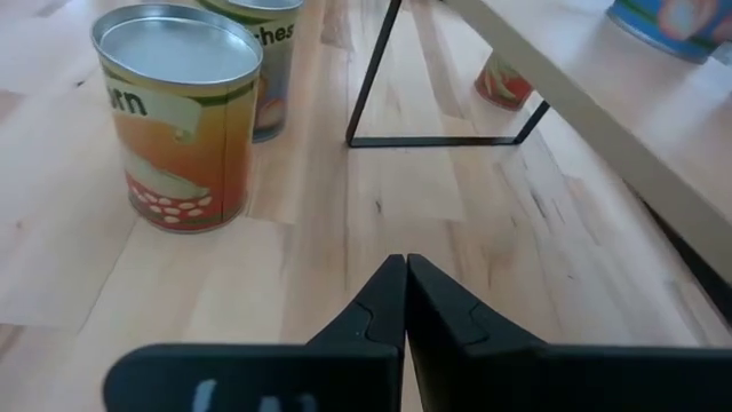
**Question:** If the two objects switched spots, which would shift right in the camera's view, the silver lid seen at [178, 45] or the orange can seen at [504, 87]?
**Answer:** the silver lid

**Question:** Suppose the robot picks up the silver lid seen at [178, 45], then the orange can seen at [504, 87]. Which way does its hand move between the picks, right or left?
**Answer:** right

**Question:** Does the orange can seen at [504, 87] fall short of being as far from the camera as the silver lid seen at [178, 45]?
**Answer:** no

